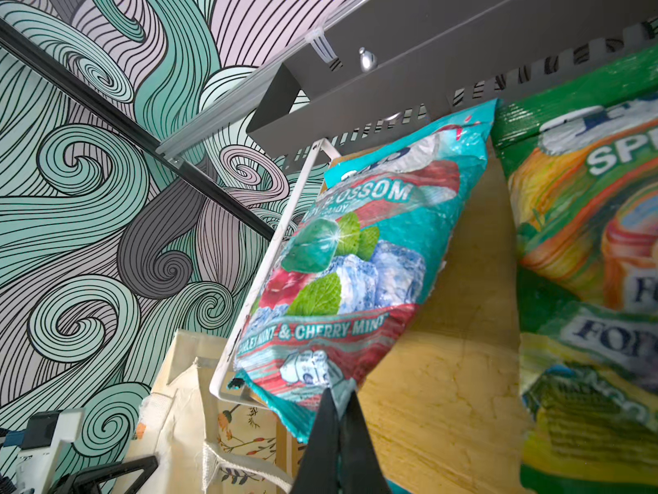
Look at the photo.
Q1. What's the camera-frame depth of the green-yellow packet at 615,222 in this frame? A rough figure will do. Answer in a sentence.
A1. It's 78 mm away.

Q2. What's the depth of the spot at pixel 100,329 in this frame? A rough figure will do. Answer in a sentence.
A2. It's 610 mm away.

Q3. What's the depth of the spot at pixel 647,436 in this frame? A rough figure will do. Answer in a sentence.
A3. It's 67 mm away.

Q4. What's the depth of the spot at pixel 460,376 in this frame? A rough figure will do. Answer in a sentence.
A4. It's 117 mm away.

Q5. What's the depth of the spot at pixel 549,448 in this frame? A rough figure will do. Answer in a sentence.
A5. It's 72 mm away.

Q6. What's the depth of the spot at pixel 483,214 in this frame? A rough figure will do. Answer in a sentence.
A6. It's 144 mm away.

